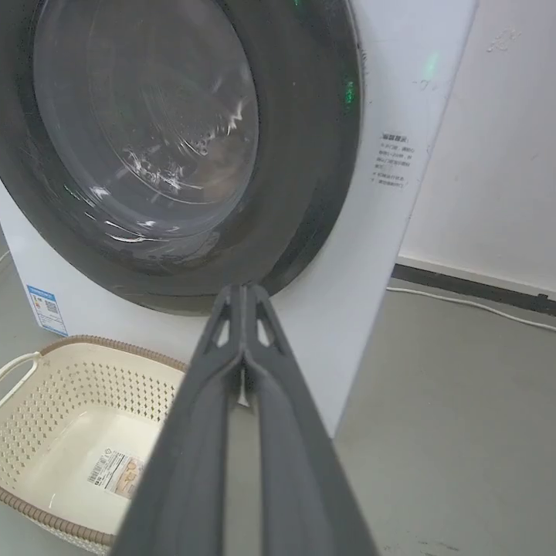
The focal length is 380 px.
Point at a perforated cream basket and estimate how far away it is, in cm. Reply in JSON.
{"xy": [55, 446], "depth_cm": 59.4}
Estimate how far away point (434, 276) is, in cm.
93.6
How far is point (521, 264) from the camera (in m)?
0.84
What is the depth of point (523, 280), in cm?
85.7
